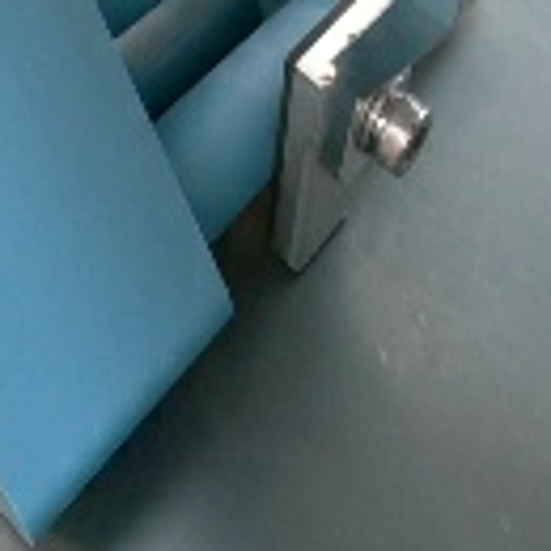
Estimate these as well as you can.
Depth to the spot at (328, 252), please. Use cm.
approximately 14.2cm
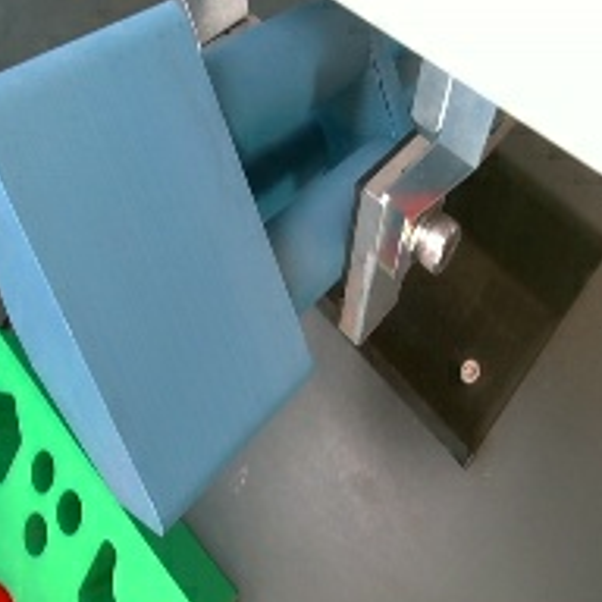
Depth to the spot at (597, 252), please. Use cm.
approximately 24.7cm
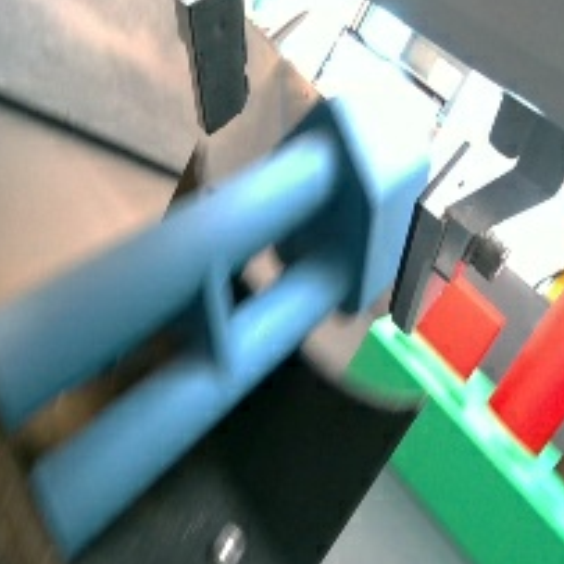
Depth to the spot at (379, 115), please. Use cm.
approximately 15.1cm
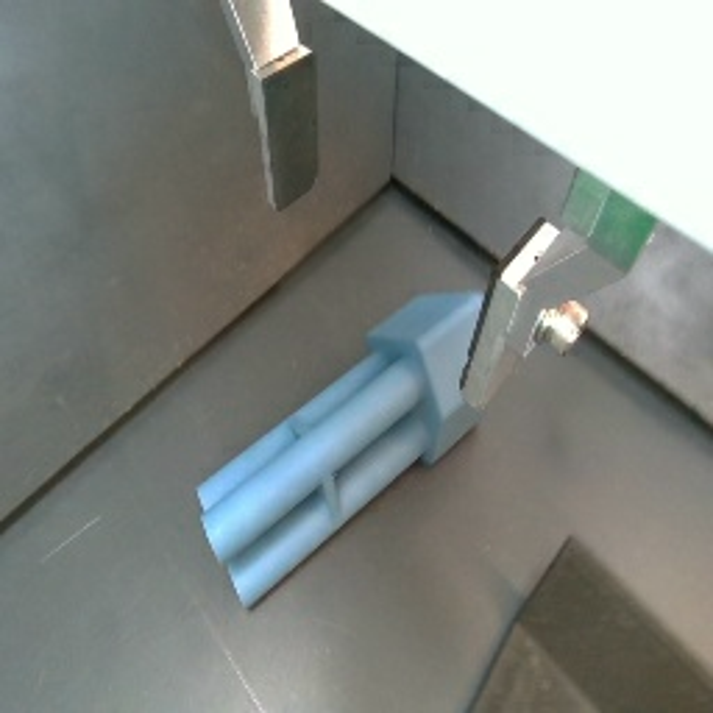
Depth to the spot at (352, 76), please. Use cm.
approximately 32.0cm
